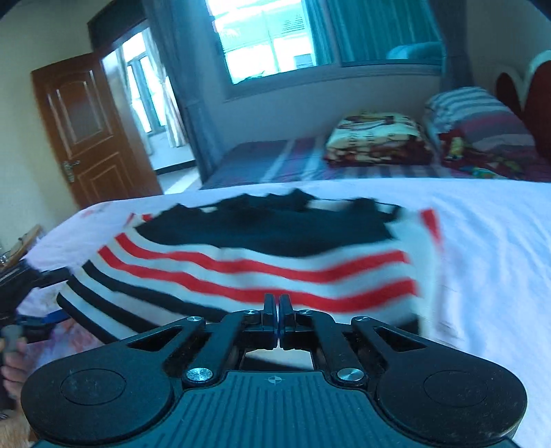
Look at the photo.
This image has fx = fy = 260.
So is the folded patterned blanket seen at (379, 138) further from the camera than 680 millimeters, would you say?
yes
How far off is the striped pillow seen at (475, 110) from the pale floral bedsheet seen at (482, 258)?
The distance is about 111.6 centimeters.
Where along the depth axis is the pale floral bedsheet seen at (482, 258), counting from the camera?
The depth is 19.6 centimeters.
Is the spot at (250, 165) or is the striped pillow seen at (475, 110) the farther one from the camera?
The spot at (250, 165) sits farther back.
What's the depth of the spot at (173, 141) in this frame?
The depth is 333.0 centimeters.
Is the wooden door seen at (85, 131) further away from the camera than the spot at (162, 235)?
yes
